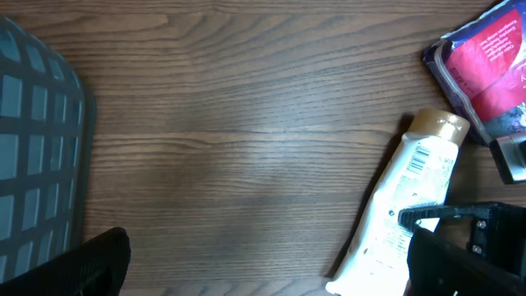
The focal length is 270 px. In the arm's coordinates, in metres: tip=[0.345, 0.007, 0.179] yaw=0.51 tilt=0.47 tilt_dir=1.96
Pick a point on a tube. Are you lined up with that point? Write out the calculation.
Tube: at (412, 186)
Spot straight below the gripper: (252, 182)
Error right in the image ≈ 0.159 m
Error up in the image ≈ -0.001 m
Image right, in the arm's axes = (cos(yaw), sin(yaw)) = (cos(0.51), sin(0.51)) = (0.873, 0.488)
Image up, in the arm's axes = (-sin(yaw), cos(yaw)) = (-0.488, 0.873)
Move = error right × image right + error up × image up = 0.159 × (0.873, 0.488) + (-0.001) × (-0.488, 0.873) = (0.139, 0.077) m
New position = tip + move = (0.345, 0.007) + (0.139, 0.077) = (0.484, 0.084) m
Length of the move = √(0.139² + 0.077²) = 0.159 m
Lined up (within 0.02 m)? 0.159 ≥ 0.02, so no
